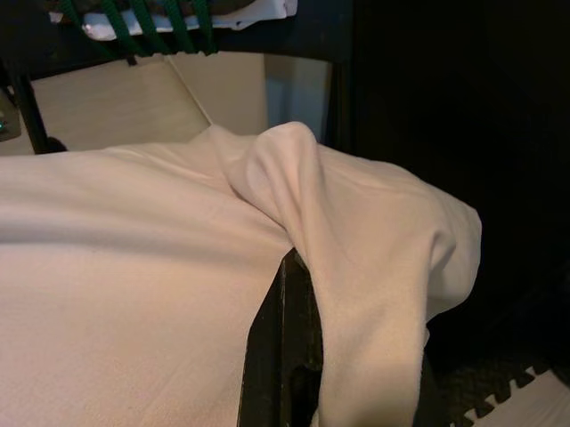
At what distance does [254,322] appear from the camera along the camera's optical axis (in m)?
0.08

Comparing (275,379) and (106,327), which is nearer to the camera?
(275,379)

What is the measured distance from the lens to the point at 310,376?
0.218 feet

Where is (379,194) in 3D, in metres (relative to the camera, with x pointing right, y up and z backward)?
(0.032, 0.005, -0.123)

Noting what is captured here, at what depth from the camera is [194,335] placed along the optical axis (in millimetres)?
99

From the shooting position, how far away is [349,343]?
0.225 feet

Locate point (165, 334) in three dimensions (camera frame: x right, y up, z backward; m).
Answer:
(-0.034, -0.035, -0.100)

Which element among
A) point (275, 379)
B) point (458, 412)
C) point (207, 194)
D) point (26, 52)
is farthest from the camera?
point (458, 412)

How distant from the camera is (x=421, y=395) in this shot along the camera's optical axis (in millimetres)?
61

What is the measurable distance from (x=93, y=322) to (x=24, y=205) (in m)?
0.06

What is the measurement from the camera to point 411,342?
0.07 meters

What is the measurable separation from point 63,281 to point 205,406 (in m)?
0.06

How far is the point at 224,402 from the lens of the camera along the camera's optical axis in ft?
0.28

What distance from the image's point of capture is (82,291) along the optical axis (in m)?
0.11

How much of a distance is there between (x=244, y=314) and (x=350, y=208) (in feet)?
0.15

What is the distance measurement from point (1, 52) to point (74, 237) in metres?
0.43

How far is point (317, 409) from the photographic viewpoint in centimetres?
6.7

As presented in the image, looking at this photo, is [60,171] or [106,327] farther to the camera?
[60,171]

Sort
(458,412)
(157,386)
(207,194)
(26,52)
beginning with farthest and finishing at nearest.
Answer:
(458,412), (26,52), (207,194), (157,386)

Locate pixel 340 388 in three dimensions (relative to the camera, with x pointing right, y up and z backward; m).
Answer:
(0.010, -0.033, -0.065)

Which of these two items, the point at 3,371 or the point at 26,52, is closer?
the point at 3,371

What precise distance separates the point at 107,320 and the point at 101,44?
418 mm
